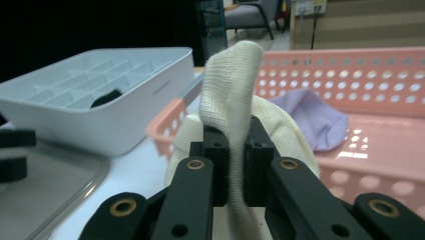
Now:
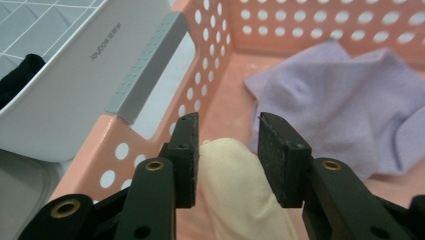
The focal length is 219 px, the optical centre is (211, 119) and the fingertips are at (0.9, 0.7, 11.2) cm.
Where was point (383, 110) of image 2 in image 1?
[317, 123]
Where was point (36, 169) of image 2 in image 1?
[93, 162]
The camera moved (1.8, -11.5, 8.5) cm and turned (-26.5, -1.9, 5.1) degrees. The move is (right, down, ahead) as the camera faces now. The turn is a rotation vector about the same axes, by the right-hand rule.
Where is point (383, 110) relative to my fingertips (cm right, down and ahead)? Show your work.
Match in image 1: (317, 123)
Lens distortion: small
Corrected for the turn = (317, 123) rotated by (26.5, 1.9, -5.1) degrees = (335, 2)
Parallax in y = 2 − 110 = -108 px
Pixels from centre = 2 − 119 = -117 px
Depth = (focal length × move down − pixels from centre × move ahead) / parallax = (219 × (-11.5) − (-117) × 8.5) / (-108) = (-2518.5 − (-994.5)) / (-108) = -1524 / (-108) = 14.1 cm
Right of the camera = (x − centre x) × depth / focal length = (383 − 211) × 14.1 / 219 = 11.1 cm
Down from the camera = (y − centre y) × depth / focal length = (110 − 119) × 14.1 / 219 = -0.6 cm
From the fingertips = (right, down, depth) − fingertips = (11.1, -0.6, 14.1) − (0.9, 0.7, 11.2) = (10.2, -1.3, 2.9) cm
Would closing now pinch that exact spot? no
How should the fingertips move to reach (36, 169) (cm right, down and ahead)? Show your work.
Match in image 1: (93, 162)
Lens distortion: small
Corrected for the turn = (93, 162) rotated by (26.5, 1.9, -5.1) degrees = (101, 69)
Parallax in y = 69 − 169 = -100 px
Pixels from centre = 69 − 119 = -50 px
Depth = (focal length × move down − pixels from centre × move ahead) / parallax = (219 × (-11.5) − (-50) × 8.5) / (-100) = (-2518.5 − (-425)) / (-100) = -2093.5 / (-100) = 20.9 cm
Right of the camera ≈ -16.9 cm
Down from the camera ≈ 4.8 cm
From the fingertips = (right, down, depth) − fingertips = (-16.9, 4.8, 20.9) − (0.9, 0.7, 11.2) = (-17.8, 4.1, 9.7) cm
Would closing now pinch that exact spot? no
